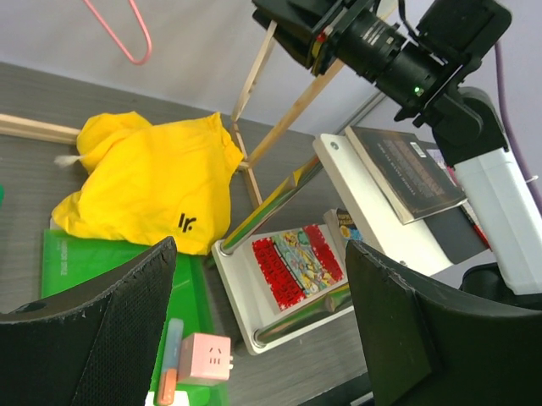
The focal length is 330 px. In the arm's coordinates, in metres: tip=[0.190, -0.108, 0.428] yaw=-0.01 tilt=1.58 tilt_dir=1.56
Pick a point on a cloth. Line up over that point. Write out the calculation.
Cloth: at (157, 183)
Where the gripper would land: (87, 398)
Error right in the picture ≈ -0.005 m (as if seen from straight overhead; perspective puts the point's pixel right of the landing spot)
Error up in the picture ≈ 0.295 m
Picture right, in the arm's axes = (cos(yaw), sin(yaw)) = (cos(-0.01), sin(-0.01)) = (1.000, -0.010)
Picture up, in the arm's axes = (-sin(yaw), cos(yaw)) = (0.010, 1.000)
Move = error right × picture right + error up × picture up = -0.005 × (1.000, -0.010) + 0.295 × (0.010, 1.000) = (-0.002, 0.295) m
New position = tip + move = (0.190, -0.108) + (-0.002, 0.295) = (0.188, 0.187) m
Distance to move = √((-0.002)² + 0.295²) = 0.295 m
Lined up before the move (within 0.02 m)? 0.295 ≥ 0.02, so no
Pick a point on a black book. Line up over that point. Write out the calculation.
Black book: at (418, 189)
Where the gripper would land: (87, 398)
Error right in the picture ≈ 0.280 m
Error up in the picture ≈ 0.217 m
Picture right, in the arm's axes = (cos(yaw), sin(yaw)) = (cos(-0.01), sin(-0.01)) = (1.000, -0.010)
Picture up, in the arm's axes = (-sin(yaw), cos(yaw)) = (0.010, 1.000)
Move = error right × picture right + error up × picture up = 0.280 × (1.000, -0.010) + 0.217 × (0.010, 1.000) = (0.282, 0.214) m
New position = tip + move = (0.190, -0.108) + (0.282, 0.214) = (0.472, 0.106) m
Distance to move = √(0.282² + 0.214²) = 0.354 m
Lined up before the move (within 0.02 m)? 0.354 ≥ 0.02, so no
